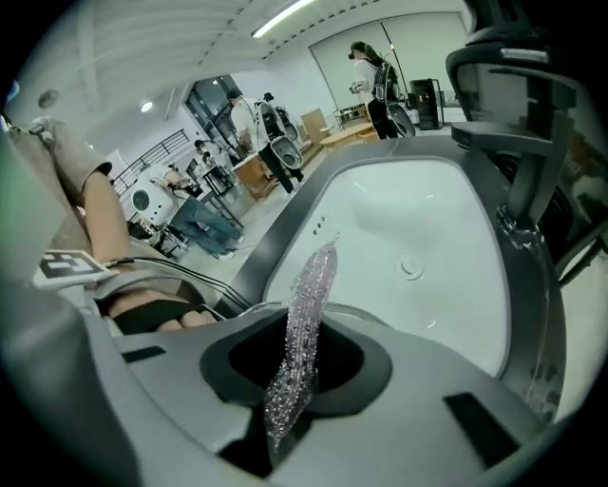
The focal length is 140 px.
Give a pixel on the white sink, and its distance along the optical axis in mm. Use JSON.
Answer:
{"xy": [418, 219], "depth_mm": 287}

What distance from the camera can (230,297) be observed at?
223mm

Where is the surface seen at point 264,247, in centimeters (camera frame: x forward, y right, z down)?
(27.1, -7.3, 1.3)

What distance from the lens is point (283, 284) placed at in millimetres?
211

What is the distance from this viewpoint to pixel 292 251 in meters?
0.248

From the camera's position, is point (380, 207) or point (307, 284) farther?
point (380, 207)

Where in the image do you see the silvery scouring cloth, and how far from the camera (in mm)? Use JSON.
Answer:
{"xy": [304, 324], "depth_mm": 79}

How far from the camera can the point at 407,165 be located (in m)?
0.285

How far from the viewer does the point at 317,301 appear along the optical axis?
0.082m

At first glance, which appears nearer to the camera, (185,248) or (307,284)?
(307,284)

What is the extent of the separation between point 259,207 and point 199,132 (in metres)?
4.120

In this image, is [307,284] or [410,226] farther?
[410,226]

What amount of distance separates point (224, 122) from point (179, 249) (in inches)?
159.55

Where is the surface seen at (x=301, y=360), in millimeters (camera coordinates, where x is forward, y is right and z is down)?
(74, 0, 75)

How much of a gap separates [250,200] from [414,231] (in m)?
3.158

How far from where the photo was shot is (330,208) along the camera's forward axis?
1.089 ft

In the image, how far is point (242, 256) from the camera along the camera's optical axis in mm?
1886

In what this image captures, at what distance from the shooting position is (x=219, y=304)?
21.9 centimetres

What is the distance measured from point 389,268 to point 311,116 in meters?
4.320
